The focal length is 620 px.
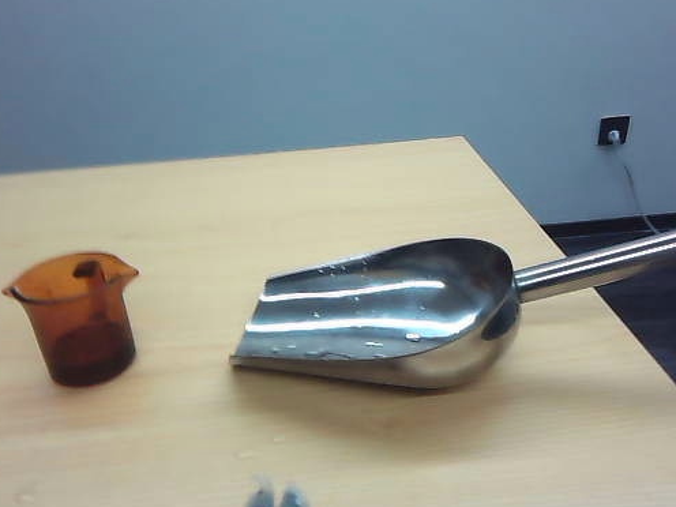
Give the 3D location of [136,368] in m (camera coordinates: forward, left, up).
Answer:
(0.372, 0.121, -0.069)

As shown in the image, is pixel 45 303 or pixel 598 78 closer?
pixel 45 303

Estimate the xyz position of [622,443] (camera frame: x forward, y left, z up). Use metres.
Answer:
(0.301, -0.138, -0.092)

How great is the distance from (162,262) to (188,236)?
0.150 ft

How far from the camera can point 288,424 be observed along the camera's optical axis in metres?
0.324

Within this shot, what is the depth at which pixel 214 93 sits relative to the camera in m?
1.719

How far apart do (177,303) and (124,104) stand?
1.406 metres

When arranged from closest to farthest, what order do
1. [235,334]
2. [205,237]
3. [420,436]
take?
[420,436] < [235,334] < [205,237]

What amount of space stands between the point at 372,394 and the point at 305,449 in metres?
0.053

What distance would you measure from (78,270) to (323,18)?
1.459 metres

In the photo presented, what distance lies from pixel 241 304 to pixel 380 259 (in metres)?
0.103

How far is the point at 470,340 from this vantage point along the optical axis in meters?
0.307

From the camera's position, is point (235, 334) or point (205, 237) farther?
point (205, 237)

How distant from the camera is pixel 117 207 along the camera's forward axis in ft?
1.950

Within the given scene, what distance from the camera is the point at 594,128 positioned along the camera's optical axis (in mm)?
1962

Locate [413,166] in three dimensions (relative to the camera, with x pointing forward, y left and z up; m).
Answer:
(0.651, -0.079, 0.091)

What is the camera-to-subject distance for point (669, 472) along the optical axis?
285 mm

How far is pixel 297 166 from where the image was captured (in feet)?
2.194

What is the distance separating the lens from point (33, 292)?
348 millimetres

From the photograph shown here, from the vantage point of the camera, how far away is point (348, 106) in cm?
180.4

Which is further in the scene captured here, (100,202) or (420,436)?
(100,202)

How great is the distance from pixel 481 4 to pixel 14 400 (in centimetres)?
168.0

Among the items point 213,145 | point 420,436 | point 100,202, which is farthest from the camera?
point 213,145
